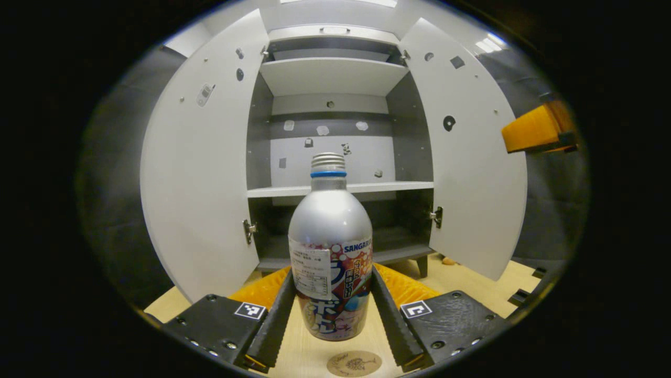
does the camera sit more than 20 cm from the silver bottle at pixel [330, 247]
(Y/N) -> N
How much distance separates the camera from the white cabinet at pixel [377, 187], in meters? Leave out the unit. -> 0.34
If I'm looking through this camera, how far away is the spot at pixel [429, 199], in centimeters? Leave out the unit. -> 38
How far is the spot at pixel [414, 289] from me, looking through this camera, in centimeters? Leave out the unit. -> 8
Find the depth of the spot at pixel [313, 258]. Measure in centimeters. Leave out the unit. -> 9
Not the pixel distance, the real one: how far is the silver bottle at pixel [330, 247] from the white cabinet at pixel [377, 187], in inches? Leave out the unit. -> 10
